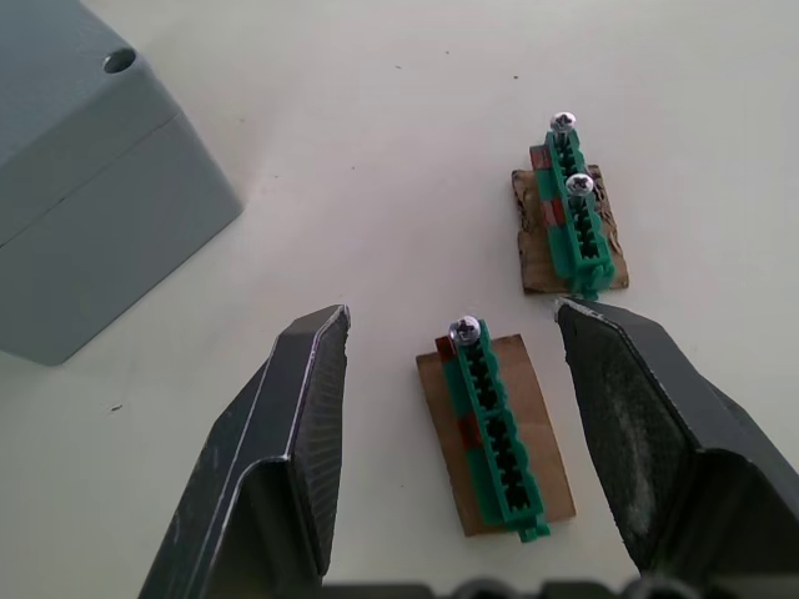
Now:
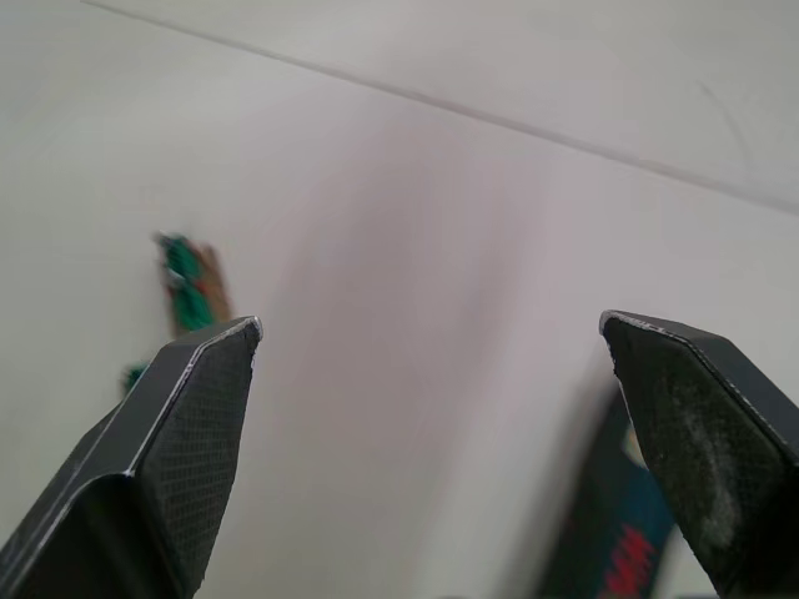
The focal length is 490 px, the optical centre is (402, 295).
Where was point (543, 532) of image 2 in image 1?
out of view
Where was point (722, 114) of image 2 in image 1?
out of view
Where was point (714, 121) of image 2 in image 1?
out of view
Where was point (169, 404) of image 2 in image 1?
on the gripper
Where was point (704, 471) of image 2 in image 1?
on the gripper
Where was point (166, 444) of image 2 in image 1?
on the gripper
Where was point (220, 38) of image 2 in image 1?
out of view
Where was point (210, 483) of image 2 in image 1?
on the gripper
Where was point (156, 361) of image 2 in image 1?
on the gripper
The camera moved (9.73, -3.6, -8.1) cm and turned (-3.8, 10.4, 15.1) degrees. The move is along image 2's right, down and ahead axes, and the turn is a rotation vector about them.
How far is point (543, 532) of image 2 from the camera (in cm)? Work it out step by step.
Same point in image 1: out of view, so can't triangulate
Estimated depth ≈ 17.7 cm
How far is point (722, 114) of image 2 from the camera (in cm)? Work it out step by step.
Same point in image 1: out of view, so can't triangulate
Estimated depth ≈ 25.4 cm
